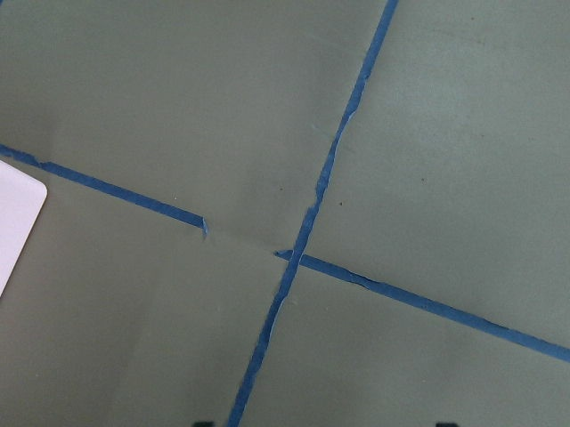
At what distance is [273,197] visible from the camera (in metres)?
0.37

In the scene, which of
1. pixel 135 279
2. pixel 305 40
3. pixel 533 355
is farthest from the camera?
pixel 305 40

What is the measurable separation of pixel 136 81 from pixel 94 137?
69 millimetres

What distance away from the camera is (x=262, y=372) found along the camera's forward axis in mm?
343

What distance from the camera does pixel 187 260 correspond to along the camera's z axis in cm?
36.8

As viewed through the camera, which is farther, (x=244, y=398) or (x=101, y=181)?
(x=101, y=181)

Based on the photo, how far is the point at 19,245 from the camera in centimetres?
37.3

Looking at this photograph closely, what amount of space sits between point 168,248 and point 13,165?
0.18 metres

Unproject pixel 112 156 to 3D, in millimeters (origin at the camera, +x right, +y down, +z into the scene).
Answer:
(-166, -54, 394)

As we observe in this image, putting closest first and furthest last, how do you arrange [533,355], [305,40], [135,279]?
[533,355] < [135,279] < [305,40]

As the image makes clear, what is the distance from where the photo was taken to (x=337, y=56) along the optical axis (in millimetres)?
391

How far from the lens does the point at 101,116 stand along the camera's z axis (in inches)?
15.88

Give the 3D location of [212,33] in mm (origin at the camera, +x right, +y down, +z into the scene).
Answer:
(-73, -178, 409)

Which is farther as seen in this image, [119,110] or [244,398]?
[119,110]

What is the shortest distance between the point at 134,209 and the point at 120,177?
1.39 inches

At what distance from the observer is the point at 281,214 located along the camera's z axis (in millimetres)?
367

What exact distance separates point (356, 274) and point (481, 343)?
112 mm

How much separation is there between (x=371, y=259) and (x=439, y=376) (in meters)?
0.11

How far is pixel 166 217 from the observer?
37.7cm

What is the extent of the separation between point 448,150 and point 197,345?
277mm

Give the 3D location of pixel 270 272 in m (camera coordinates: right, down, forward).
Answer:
(-0.014, 0.053, 0.358)

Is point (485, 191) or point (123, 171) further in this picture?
point (123, 171)

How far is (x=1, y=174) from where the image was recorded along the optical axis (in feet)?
1.06
